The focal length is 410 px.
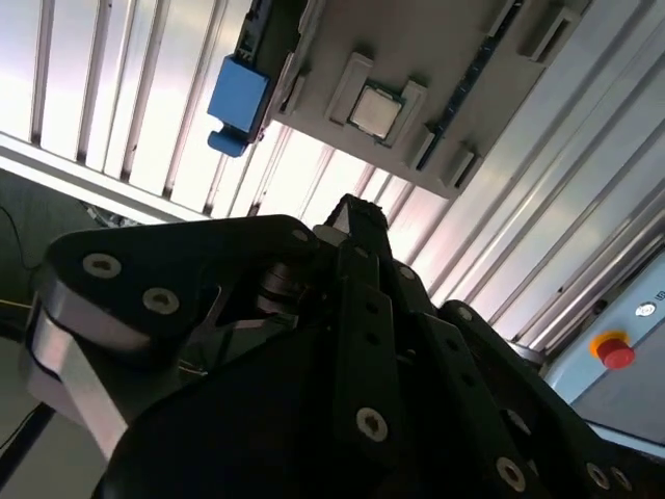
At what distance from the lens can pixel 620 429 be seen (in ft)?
1.595

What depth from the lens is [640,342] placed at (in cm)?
40.8

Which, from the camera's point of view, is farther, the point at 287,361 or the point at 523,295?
the point at 523,295

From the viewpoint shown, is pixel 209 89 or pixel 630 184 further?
pixel 630 184

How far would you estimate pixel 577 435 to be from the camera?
0.088 meters

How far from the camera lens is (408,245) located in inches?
15.97

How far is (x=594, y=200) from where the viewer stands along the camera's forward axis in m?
0.373

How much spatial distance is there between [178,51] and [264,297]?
0.292 m

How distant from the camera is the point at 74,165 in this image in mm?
373

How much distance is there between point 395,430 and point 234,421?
1.00 inches

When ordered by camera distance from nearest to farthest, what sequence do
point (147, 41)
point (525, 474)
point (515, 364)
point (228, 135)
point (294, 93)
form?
1. point (525, 474)
2. point (515, 364)
3. point (228, 135)
4. point (294, 93)
5. point (147, 41)

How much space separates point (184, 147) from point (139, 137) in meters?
0.040

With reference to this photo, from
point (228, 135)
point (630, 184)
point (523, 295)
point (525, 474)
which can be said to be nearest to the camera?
point (525, 474)

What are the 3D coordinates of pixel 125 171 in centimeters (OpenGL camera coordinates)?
(-19.0, 7.1, -37.9)

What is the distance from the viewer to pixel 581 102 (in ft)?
1.084

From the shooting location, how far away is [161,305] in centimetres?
7.2

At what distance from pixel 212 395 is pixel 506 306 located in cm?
43.0

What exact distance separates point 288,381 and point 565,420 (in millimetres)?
64

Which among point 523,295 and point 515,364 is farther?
point 523,295

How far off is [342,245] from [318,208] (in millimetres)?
268

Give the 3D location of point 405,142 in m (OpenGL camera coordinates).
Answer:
(0.062, 0.087, -0.341)

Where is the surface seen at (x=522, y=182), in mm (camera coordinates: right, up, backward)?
(171, 58, -367)

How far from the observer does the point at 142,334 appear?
2.59 inches
